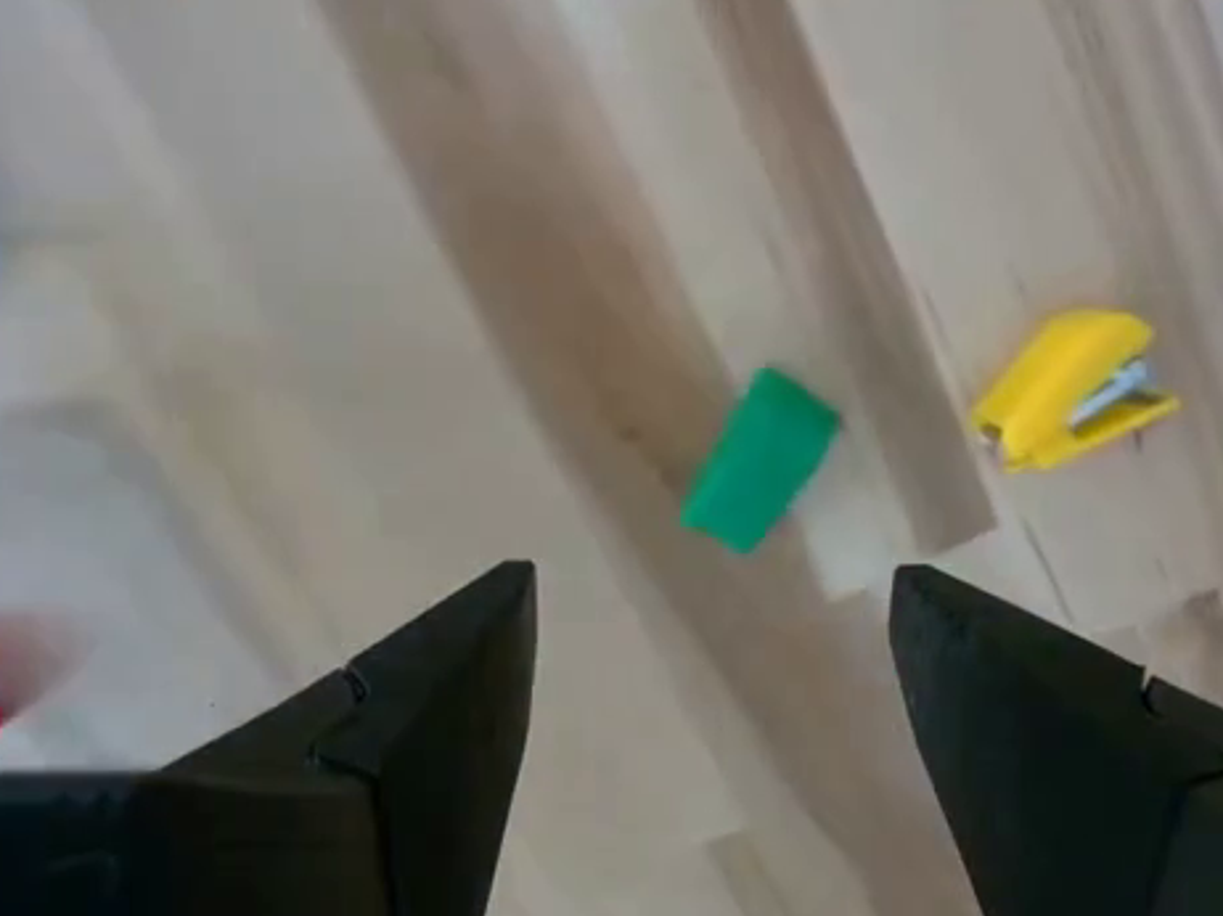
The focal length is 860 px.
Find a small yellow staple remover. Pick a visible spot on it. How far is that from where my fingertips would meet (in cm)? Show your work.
Where the fingertips would meet: at (723, 620), depth ≈ 11.0 cm
Small yellow staple remover: at (1070, 398), depth ≈ 18.0 cm
Ahead = object depth − fingertip depth = 18.0 − 11.0 = 7.0 cm
Right of the fingertips ≈ 8.0 cm
Down from the fingertips ≈ -3.4 cm
Distance = √(ahead² + right² + down²) = √(7.0² + 8.0² + (-3.4)²) = 11.2 cm
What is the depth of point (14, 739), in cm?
21.1
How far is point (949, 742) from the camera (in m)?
0.092
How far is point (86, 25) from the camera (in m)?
0.175
